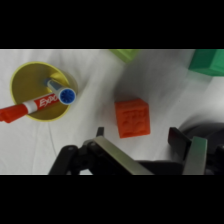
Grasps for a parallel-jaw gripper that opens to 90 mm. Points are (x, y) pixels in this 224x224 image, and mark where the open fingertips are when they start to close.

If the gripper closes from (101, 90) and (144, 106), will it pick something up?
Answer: No

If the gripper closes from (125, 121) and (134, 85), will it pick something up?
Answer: No

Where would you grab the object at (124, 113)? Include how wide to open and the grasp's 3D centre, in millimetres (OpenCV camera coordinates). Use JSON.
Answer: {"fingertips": [[110, 118], [150, 113]], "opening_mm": 79, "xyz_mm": [36, 5, 238]}

